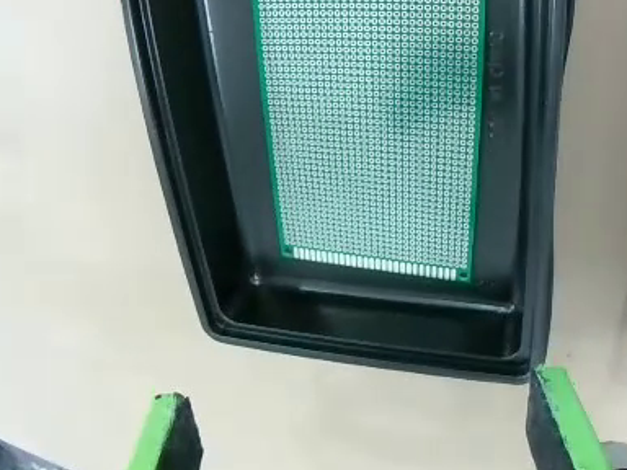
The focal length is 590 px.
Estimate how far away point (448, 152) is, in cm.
20.2
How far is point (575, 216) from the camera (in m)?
0.203
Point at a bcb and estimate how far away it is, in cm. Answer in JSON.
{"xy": [376, 123], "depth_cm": 20.3}
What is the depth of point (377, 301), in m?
0.241
